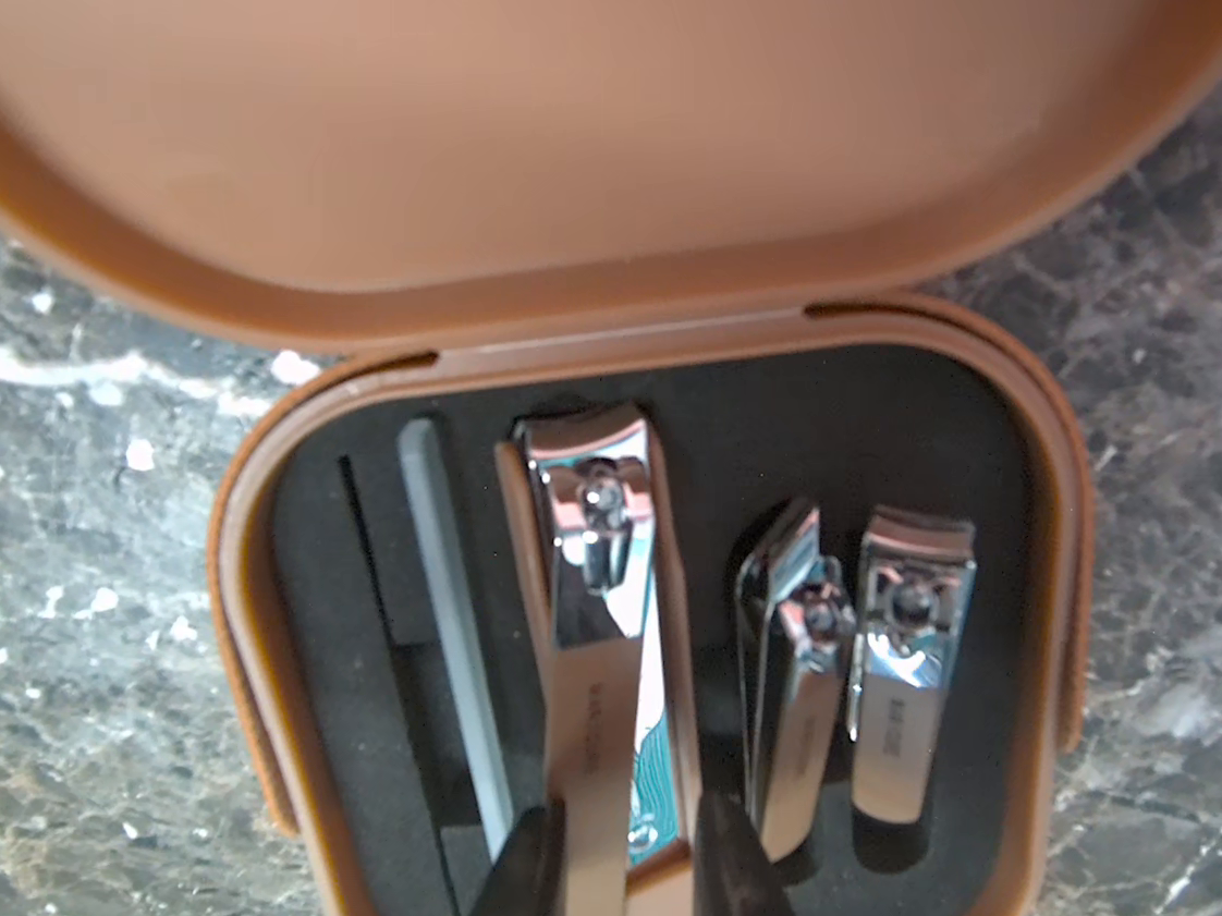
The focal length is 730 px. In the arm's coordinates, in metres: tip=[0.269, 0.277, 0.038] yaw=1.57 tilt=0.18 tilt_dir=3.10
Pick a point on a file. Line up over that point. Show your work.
File: pixel (453, 638)
Where the gripper would land: (631, 822)
Gap right in the picture ≈ -0.023 m
Gap up in the picture ≈ 0.023 m
Picture right, in the arm's axes = (cos(yaw), sin(yaw)) = (cos(1.57), sin(1.57)) = (0.001, 1.000)
Picture up, in the arm's axes = (-sin(yaw), cos(yaw)) = (-1.000, 0.001)
Move = gap right · picture right + gap up · picture up = -0.023 · (0.001, 1.000) + 0.023 · (-1.000, 0.001) = (-0.023, -0.023) m
Goal = tip + move = (0.269, 0.277) + (-0.023, -0.023) = (0.246, 0.254) m
Length of the move = √((-0.023)² + (-0.023)²) = 0.033 m
Lined up before the move (within 0.02 m)? 0.033 ≥ 0.02, so no
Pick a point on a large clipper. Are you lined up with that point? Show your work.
Large clipper: pixel (606, 638)
Where the gripper would land: (631, 822)
Gap right in the picture ≈ -0.003 m
Gap up in the picture ≈ 0.026 m
Picture right, in the arm's axes = (cos(yaw), sin(yaw)) = (cos(1.57), sin(1.57)) = (0.001, 1.000)
Picture up, in the arm's axes = (-sin(yaw), cos(yaw)) = (-1.000, 0.001)
Move = gap right · picture right + gap up · picture up = -0.003 · (0.001, 1.000) + 0.026 · (-1.000, 0.001) = (-0.026, -0.003) m
Goal = tip + move = (0.269, 0.277) + (-0.026, -0.003) = (0.243, 0.274) m
Length of the move = √((-0.026)² + (-0.003)²) = 0.026 m
Lined up (within 0.02 m)? 0.026 ≥ 0.02, so no
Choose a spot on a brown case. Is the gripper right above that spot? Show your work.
Brown case: pixel (1058, 638)
Where the gripper would land: (631, 822)
Gap right in the picture ≈ 0.056 m
Gap up in the picture ≈ 0.023 m
Picture right, in the arm's axes = (cos(yaw), sin(yaw)) = (cos(1.57), sin(1.57)) = (0.001, 1.000)
Picture up, in the arm's axes = (-sin(yaw), cos(yaw)) = (-1.000, 0.001)
Move = gap right · picture right + gap up · picture up = 0.056 · (0.001, 1.000) + 0.023 · (-1.000, 0.001) = (-0.023, 0.056) m
Goal = tip + move = (0.269, 0.277) + (-0.023, 0.056) = (0.246, 0.333) m
Length of the move = √((-0.023)² + 0.056²) = 0.061 m
Lined up (within 0.02 m)? 0.061 ≥ 0.02, so no
